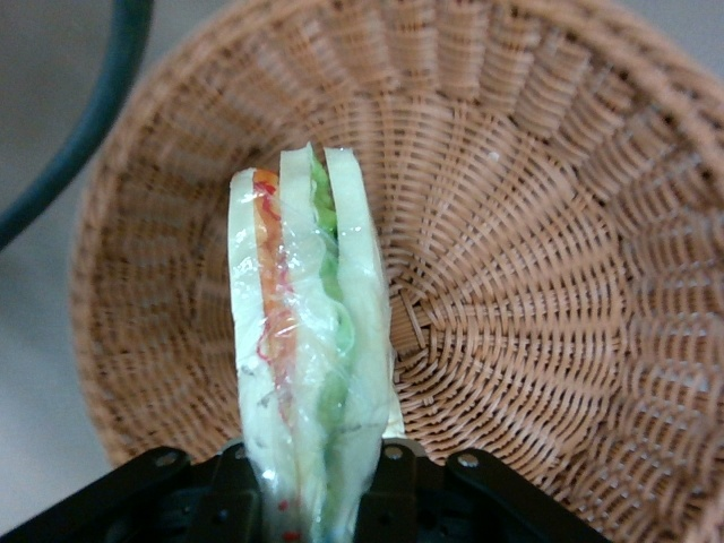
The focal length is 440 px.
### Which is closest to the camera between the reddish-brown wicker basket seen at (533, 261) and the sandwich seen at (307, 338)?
The sandwich

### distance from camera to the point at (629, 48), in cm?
14.2 centimetres

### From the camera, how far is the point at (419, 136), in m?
0.201 metres

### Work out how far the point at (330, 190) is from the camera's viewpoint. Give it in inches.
5.6 inches

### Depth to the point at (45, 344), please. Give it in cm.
27.8 centimetres

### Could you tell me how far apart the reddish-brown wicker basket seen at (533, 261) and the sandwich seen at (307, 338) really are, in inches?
4.9 inches

